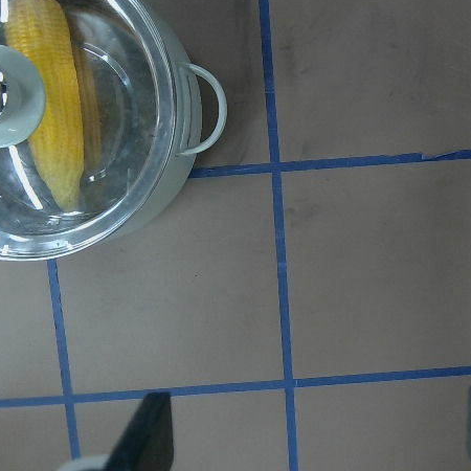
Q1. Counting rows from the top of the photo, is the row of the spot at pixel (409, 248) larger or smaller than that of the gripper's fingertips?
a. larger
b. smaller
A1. b

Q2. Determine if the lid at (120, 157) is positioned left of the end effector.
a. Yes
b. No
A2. a

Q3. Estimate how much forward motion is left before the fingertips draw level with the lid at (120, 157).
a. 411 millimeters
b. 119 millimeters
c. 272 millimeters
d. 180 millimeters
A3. c

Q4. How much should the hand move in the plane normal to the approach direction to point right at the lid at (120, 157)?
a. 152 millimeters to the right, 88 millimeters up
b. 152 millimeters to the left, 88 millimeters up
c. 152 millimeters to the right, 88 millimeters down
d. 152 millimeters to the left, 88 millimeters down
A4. b

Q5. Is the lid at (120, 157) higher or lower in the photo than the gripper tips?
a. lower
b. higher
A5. b

